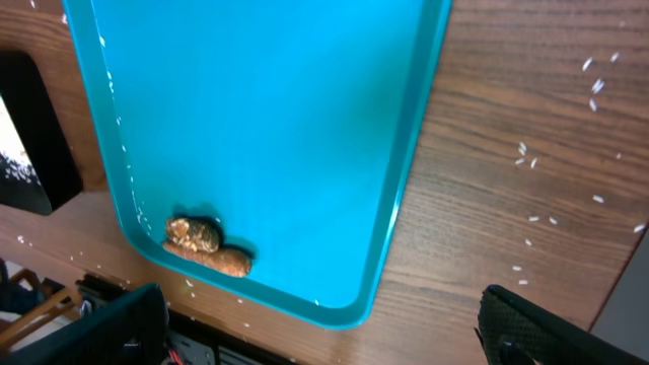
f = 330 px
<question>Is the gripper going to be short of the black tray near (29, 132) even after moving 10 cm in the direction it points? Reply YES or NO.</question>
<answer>YES.</answer>
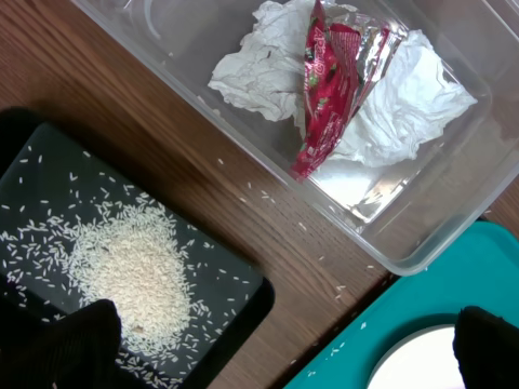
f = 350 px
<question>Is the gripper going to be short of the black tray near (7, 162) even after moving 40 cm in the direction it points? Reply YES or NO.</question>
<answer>NO.</answer>
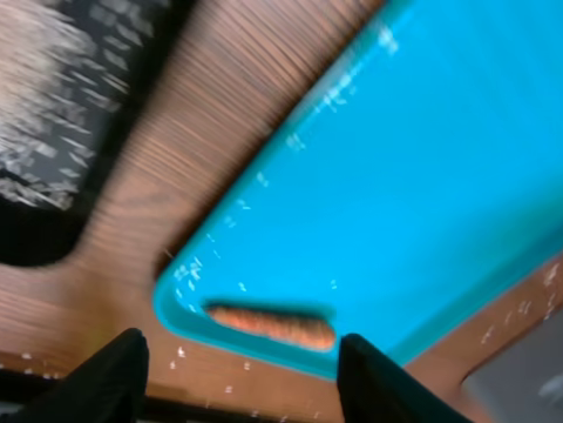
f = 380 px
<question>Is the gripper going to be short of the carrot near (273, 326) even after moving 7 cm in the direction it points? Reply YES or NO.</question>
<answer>YES.</answer>
